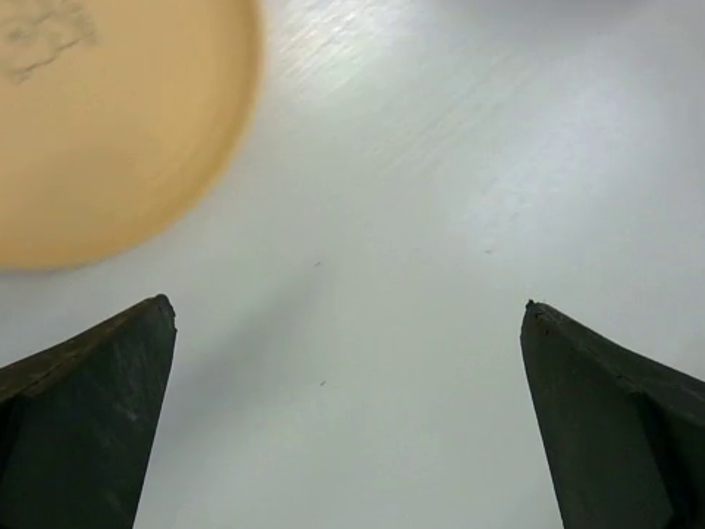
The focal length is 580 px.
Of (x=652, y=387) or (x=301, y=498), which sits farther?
(x=301, y=498)

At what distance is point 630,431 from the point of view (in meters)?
0.09

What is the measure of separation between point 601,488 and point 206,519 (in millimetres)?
278

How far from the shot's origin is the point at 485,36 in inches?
11.53

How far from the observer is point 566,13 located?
11.77 inches

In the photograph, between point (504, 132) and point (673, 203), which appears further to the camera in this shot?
point (673, 203)

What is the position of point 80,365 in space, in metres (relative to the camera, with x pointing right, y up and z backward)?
(-0.047, -0.017, -0.101)

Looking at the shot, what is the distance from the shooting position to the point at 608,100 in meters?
0.32

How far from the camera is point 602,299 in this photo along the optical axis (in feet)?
1.14

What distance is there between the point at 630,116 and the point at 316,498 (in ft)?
0.94

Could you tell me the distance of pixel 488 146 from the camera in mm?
308

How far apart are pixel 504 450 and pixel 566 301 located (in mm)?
101

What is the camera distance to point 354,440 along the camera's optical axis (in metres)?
0.33

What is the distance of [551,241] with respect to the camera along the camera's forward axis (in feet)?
1.08

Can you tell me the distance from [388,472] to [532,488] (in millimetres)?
101

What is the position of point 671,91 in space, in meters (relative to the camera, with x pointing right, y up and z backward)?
(0.187, 0.101, -0.323)

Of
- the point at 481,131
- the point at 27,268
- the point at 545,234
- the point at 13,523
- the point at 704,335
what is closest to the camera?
the point at 13,523

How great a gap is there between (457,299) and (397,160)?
0.09 m

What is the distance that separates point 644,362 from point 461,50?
0.23 metres

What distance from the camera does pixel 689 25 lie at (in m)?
0.32

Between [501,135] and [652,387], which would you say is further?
[501,135]

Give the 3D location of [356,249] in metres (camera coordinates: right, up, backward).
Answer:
(0.002, 0.008, -0.306)

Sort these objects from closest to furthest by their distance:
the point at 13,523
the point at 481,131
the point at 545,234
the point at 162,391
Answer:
the point at 13,523 → the point at 162,391 → the point at 481,131 → the point at 545,234
